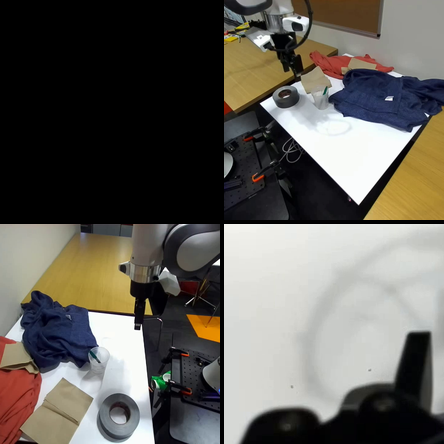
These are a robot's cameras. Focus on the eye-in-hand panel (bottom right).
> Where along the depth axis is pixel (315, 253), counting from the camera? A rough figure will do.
452 mm
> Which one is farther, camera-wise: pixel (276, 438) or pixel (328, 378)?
Pixel (328, 378)
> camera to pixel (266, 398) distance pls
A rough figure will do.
503 mm
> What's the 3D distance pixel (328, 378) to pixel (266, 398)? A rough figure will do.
58 mm
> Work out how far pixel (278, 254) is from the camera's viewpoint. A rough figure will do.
459 mm
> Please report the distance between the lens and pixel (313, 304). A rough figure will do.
466 mm
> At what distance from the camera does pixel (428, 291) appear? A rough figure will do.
440 mm
